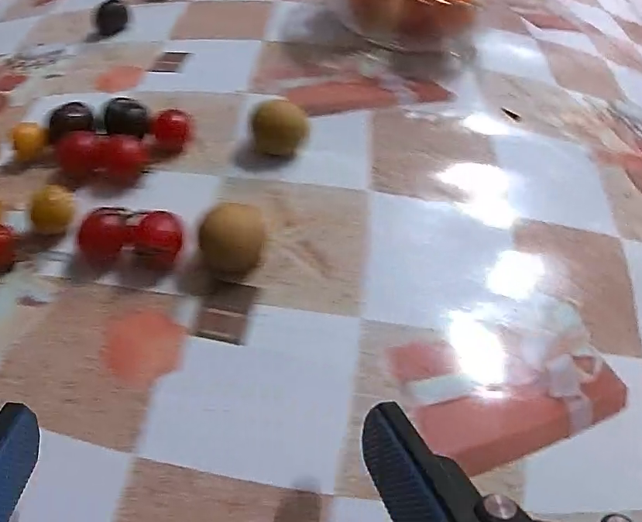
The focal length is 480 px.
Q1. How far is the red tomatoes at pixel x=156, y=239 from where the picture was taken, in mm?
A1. 167 mm

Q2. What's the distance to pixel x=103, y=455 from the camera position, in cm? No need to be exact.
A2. 13 cm

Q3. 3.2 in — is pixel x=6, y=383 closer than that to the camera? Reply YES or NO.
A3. NO

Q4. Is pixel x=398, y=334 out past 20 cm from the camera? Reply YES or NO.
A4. NO

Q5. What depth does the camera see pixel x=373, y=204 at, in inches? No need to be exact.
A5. 8 in

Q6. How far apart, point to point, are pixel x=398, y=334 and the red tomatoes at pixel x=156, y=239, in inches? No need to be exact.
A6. 4 in

